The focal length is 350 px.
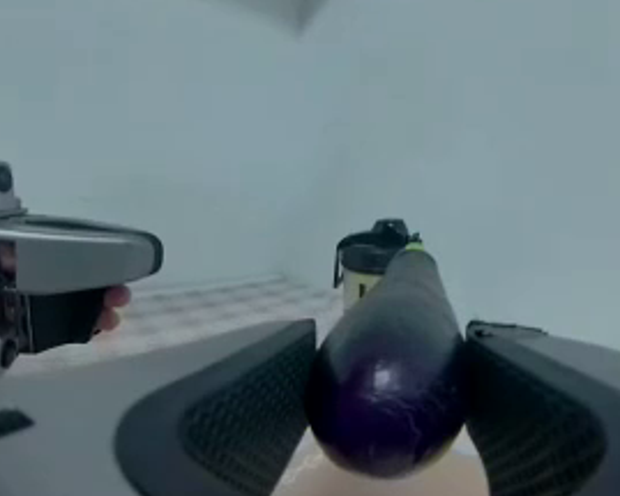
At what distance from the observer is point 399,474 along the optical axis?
0.298 ft

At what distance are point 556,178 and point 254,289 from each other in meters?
0.667

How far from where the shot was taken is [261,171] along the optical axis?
2.873 ft

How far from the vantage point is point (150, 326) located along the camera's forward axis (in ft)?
1.961

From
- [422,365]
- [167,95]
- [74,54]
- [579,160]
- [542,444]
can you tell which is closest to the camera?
[542,444]

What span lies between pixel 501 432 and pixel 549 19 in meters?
0.606

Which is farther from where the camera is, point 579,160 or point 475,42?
point 475,42

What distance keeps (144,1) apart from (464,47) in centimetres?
69.0

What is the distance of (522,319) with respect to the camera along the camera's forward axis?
0.506 meters

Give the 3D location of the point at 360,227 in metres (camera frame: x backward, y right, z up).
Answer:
(-0.747, 0.107, 0.043)

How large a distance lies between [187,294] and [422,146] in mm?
576

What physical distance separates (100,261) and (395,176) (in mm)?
576

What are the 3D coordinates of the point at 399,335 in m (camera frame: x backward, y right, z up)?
(-0.098, 0.024, -0.025)

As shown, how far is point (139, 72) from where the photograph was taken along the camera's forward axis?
665mm

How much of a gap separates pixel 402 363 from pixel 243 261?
32.58 inches

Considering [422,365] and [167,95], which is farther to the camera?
[167,95]

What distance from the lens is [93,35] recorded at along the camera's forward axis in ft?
1.944

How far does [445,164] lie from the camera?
57.8 cm

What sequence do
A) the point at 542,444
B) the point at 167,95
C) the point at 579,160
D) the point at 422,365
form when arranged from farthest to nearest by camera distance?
the point at 167,95 → the point at 579,160 → the point at 422,365 → the point at 542,444

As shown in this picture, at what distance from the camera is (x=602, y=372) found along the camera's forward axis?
59mm

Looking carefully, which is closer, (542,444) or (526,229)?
(542,444)

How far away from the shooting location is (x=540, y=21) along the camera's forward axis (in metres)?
0.400

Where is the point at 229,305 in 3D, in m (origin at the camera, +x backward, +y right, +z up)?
(-0.727, -0.162, -0.117)
